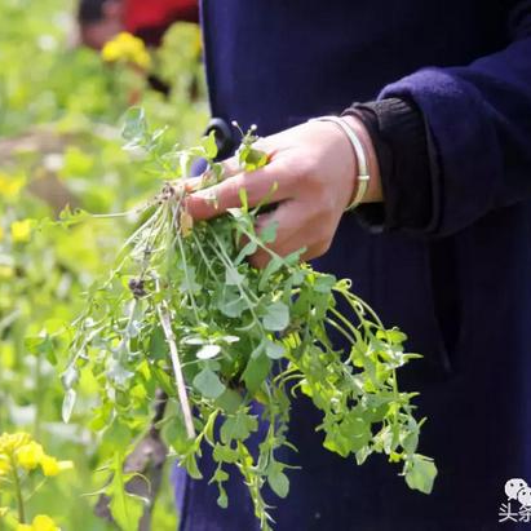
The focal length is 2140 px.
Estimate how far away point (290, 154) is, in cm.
142.9
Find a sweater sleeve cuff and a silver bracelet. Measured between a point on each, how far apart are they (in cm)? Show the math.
Sweater sleeve cuff: at (398, 166), depth: about 150.0 cm
Silver bracelet: at (358, 158), depth: about 147.7 cm
Gap across the image: about 3.0 cm
Depth gap = 150.0 - 147.7 = 2.3 cm
Distance = sqrt(gap across the image^2 + depth gap^2) = sqrt(3.0^2 + 2.3^2) = 3.8 cm
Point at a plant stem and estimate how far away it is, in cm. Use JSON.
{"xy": [177, 370], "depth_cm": 135.5}
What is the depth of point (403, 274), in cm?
162.4
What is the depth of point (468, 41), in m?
1.62
